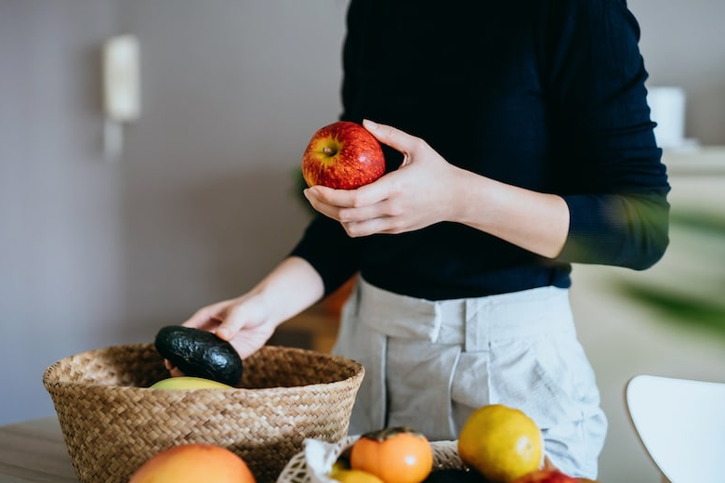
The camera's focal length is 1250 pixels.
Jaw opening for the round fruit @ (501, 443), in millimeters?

69 mm.

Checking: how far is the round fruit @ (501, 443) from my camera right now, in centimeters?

101.5 cm.

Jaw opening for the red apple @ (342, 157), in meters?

0.077 m.

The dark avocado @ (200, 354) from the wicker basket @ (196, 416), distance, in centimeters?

14.5 cm.

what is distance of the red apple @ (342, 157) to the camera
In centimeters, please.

120.0 cm.

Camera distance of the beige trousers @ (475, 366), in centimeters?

138.9 cm.

